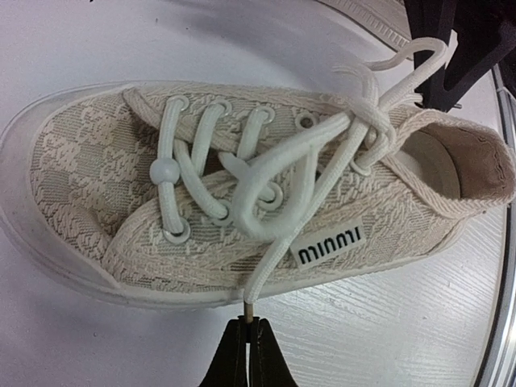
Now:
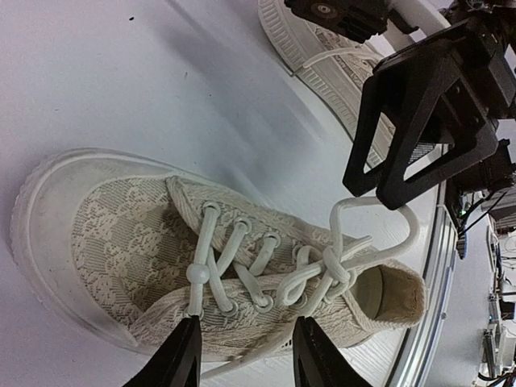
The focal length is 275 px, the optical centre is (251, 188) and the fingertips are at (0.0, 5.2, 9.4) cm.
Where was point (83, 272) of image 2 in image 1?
[43, 205]
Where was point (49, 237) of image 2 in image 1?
[9, 180]
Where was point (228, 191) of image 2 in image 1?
[199, 83]
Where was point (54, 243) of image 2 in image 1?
[13, 183]
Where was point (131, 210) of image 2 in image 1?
[91, 134]
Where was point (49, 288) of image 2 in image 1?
[17, 233]
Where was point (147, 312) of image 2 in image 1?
[116, 237]
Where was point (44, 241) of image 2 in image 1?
[6, 185]
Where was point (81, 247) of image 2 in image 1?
[39, 181]
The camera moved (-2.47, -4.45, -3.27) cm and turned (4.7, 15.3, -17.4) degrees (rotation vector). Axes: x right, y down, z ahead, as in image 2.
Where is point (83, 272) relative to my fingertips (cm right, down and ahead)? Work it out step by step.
Same point in image 1: (43, 205)
Lens distortion: too large to triangulate
Depth ≈ 8.7 cm
Right of the camera ≈ -6.3 cm
Down from the camera ≈ 3.1 cm
Offset = (right, down, depth) − fingertips = (-6.3, 3.1, 8.7) − (0.0, 5.2, 9.4) = (-6.3, -2.1, -0.7) cm
Would the fingertips close on that exact spot? no
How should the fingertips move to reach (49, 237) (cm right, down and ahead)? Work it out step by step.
Same point in image 1: (9, 180)
Lens distortion: too large to triangulate
Depth ≈ 8.1 cm
Right of the camera ≈ -7.4 cm
Down from the camera ≈ 1.8 cm
Offset = (right, down, depth) − fingertips = (-7.4, 1.8, 8.1) − (0.0, 5.2, 9.4) = (-7.4, -3.4, -1.3) cm
Would the fingertips close on that exact spot? no
